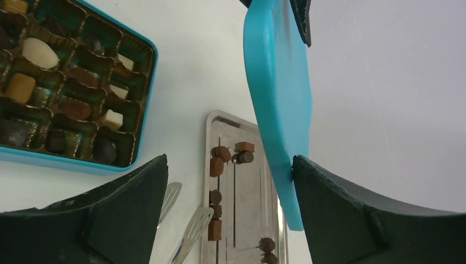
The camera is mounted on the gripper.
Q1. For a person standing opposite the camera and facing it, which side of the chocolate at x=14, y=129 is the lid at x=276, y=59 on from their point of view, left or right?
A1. left

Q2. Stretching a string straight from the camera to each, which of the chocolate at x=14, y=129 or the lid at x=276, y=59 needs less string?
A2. the lid

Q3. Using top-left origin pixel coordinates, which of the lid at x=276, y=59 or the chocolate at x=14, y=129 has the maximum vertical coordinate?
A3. the chocolate

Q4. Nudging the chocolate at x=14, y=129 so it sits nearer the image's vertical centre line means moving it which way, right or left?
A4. right

